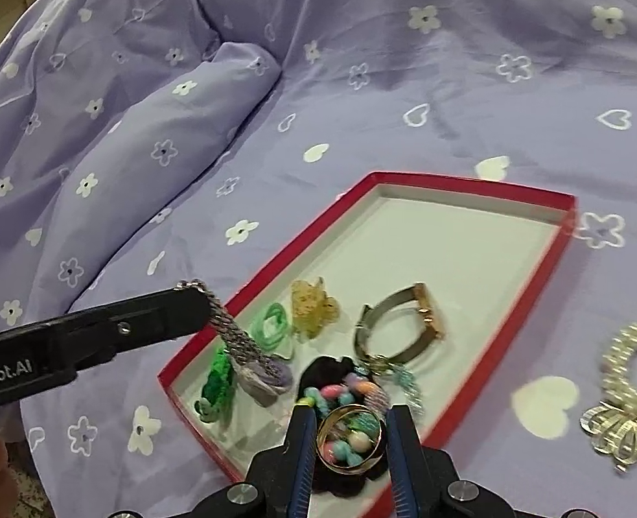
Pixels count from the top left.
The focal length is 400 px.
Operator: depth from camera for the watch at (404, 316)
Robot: 0.269 metres.
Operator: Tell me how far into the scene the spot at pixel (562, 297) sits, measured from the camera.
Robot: 0.220 metres.
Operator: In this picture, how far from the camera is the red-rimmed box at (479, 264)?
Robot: 0.276 metres.
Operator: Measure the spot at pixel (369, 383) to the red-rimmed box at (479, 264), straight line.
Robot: 0.131 metres.
